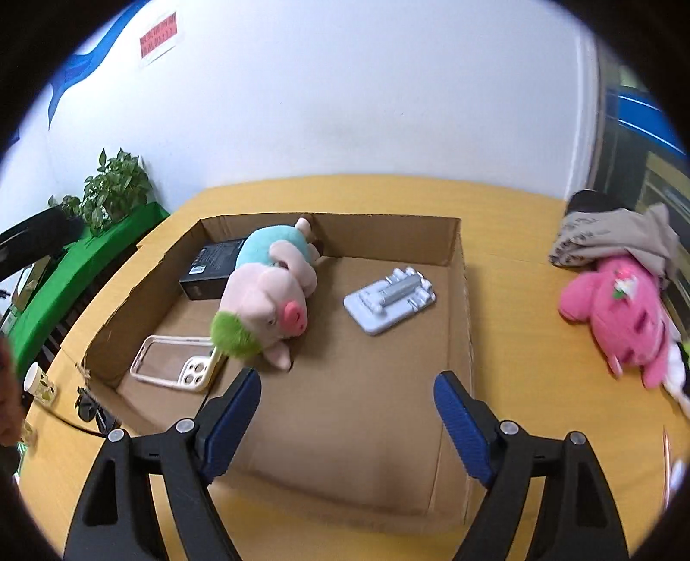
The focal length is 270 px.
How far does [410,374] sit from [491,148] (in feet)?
2.288

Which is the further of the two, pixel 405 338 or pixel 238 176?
pixel 238 176

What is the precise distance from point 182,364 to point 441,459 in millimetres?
320

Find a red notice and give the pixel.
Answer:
(159, 35)

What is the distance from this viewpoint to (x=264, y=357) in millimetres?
298

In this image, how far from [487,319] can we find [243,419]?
0.315 metres

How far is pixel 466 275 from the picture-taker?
0.377 m

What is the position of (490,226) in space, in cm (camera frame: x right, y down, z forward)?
(29.9, -14.8, 47.8)

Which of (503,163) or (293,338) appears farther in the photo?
(503,163)

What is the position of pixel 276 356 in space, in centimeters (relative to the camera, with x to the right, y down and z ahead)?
(-7.9, 6.5, 28.5)

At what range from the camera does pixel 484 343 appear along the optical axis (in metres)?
0.287

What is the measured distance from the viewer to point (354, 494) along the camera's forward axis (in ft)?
0.604

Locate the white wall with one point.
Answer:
(345, 95)

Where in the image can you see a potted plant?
[114,184]

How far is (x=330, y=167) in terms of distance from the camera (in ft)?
2.492

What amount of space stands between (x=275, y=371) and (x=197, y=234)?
12.36 inches

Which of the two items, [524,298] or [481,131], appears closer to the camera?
[524,298]

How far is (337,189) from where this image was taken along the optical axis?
2.199 ft

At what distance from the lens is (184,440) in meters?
0.063

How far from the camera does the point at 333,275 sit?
392 mm
